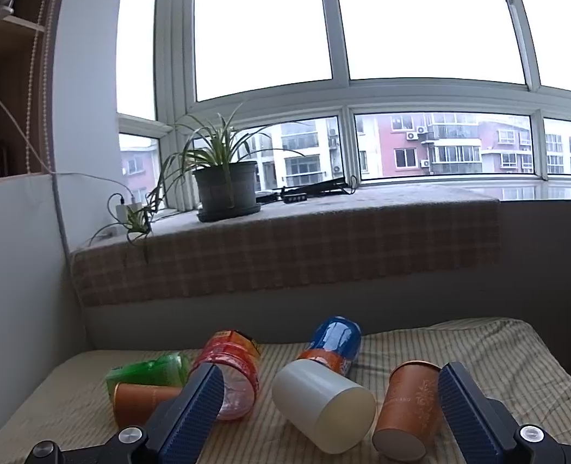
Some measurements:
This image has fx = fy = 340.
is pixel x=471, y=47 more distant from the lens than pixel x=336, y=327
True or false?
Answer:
true
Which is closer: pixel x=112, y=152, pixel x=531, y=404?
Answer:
pixel x=531, y=404
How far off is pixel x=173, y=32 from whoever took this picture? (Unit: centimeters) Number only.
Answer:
124
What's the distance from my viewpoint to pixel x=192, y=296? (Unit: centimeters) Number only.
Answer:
64
